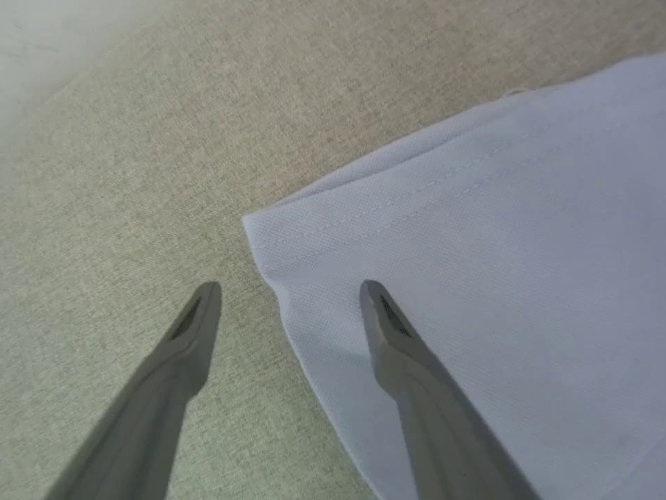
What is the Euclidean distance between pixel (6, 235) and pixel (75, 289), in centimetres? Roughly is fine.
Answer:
Estimated: 5 centimetres.
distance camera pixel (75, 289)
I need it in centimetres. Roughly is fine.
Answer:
Somewhere near 14 centimetres.
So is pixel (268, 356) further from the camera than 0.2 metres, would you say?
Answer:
Nope
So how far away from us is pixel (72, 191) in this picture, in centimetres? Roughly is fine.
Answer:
Somewhere near 15 centimetres.
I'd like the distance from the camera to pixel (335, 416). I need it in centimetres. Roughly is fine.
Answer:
Approximately 12 centimetres.
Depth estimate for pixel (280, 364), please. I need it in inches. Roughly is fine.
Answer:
The depth is 5 inches.
